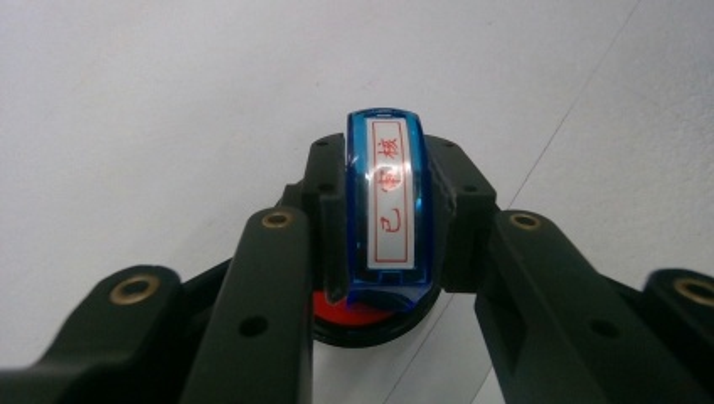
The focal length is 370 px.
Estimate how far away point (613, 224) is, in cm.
15.5
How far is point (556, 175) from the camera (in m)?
0.163
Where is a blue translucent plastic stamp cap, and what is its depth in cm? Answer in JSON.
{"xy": [389, 239], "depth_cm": 9.7}
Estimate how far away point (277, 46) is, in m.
0.188
